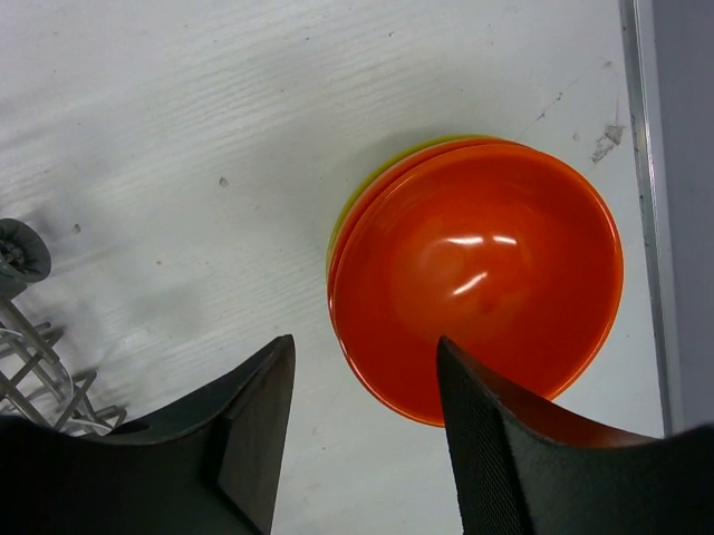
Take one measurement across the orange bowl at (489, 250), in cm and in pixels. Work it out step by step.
Real size ~ 11.5 cm
Edge pixels: (330, 316), (620, 245)
Size in pixels = sqrt((620 - 330)**2 + (316 - 245)**2) = 299 px
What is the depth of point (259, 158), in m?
0.213
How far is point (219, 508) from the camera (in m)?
0.074
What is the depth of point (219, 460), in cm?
7.5
